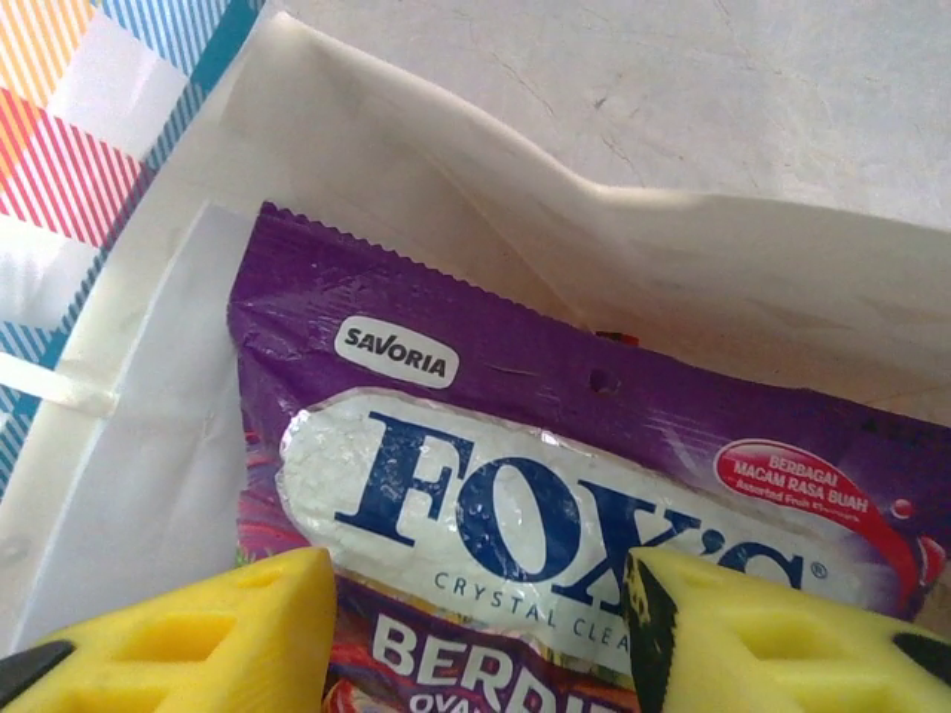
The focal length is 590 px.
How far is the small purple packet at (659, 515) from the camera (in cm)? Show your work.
Real span ≈ 12.1 cm
Edge pixels: (240, 376), (921, 602)
Span in pixels = √((921 − 240)² + (602 − 376)²) = 718 px
Distance = focal length × real span / span in pixels = 590 × 12.1 / 718 = 9.9 cm
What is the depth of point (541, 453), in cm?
10.2
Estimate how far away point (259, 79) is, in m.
0.086
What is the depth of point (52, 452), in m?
0.096
